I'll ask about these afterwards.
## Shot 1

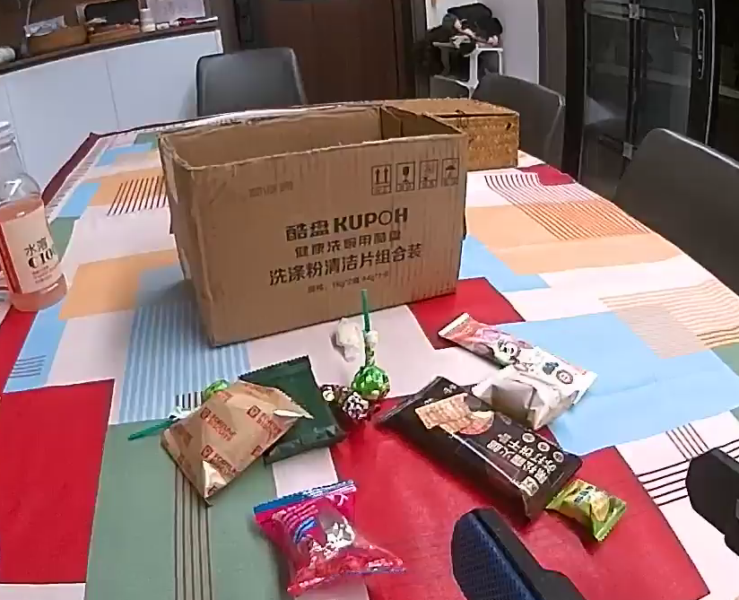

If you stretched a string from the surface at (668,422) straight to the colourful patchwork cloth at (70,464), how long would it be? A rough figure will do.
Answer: Close to 17 inches.
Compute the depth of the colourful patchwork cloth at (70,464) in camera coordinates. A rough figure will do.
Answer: About 12 inches from the camera.
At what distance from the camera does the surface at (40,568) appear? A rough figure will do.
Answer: The camera is 9 inches from the surface at (40,568).
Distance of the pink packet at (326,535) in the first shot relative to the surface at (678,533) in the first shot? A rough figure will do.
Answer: Close to 9 inches.
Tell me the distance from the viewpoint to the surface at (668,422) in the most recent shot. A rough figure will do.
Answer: It's roughly 14 inches from the lens.
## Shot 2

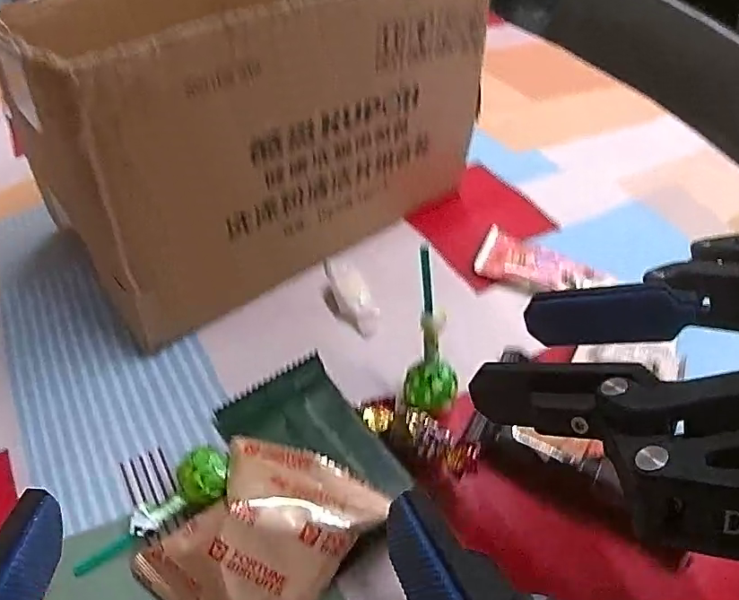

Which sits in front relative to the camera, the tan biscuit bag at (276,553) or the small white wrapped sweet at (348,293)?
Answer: Looks like the tan biscuit bag.
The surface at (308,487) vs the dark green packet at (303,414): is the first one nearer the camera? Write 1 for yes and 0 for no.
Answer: 1
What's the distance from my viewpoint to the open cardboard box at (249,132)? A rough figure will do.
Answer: 8 inches or so.
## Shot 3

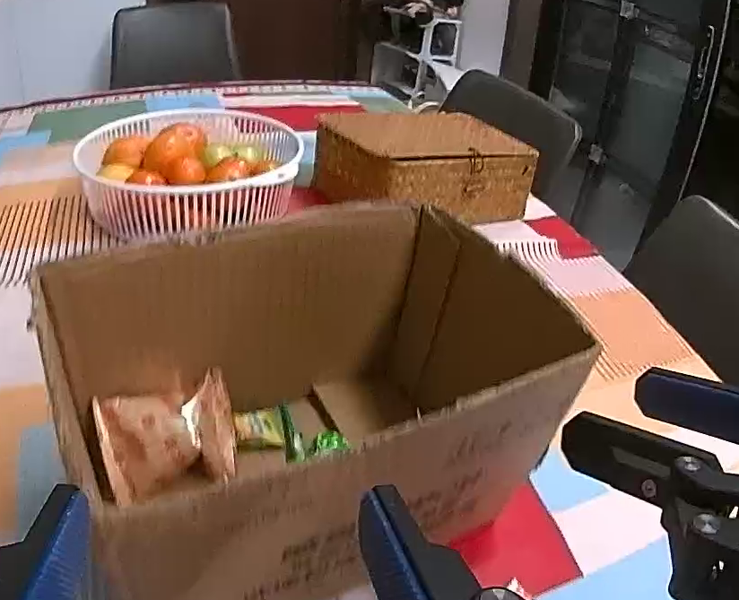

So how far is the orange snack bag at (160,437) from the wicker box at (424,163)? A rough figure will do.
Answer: 16 inches or so.
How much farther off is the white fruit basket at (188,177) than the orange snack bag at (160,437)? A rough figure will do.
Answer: 9 inches farther.
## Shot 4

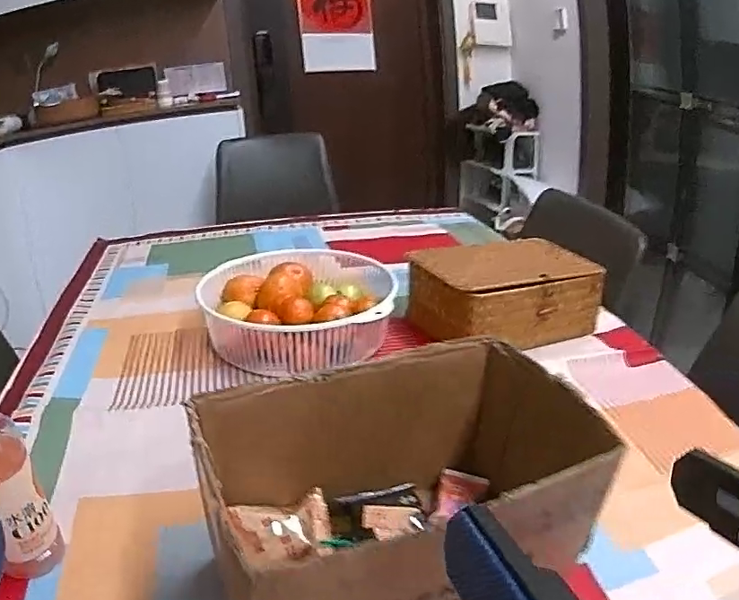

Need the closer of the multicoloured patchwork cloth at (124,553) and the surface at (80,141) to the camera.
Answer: The multicoloured patchwork cloth at (124,553) is nearer.
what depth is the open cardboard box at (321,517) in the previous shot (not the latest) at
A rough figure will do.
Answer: I'd say 8 inches.
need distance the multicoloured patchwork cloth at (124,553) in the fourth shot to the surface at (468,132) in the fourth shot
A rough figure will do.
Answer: Somewhere around 94 inches.
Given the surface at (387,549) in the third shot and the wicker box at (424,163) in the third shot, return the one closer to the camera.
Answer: It's the surface at (387,549) in the third shot.
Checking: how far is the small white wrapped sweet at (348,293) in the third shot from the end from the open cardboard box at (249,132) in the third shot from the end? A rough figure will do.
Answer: Best guess: 4 inches.
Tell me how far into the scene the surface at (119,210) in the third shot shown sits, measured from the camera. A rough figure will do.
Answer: That's 20 inches.
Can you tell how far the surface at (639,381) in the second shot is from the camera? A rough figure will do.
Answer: The camera is 5 inches from the surface at (639,381) in the second shot.
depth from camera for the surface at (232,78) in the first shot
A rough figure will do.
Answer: It's roughly 72 inches from the lens.
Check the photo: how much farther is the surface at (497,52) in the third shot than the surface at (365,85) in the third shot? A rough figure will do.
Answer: by 29 inches
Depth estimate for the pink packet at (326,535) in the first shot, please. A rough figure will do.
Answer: That's 10 inches.
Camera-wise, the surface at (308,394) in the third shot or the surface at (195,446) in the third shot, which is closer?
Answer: The surface at (195,446) in the third shot, I think.
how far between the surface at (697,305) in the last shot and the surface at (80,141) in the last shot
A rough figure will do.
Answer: Estimated: 88 inches.
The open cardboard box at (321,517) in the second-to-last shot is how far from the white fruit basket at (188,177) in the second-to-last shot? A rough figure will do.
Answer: About 16 inches, straight-line.
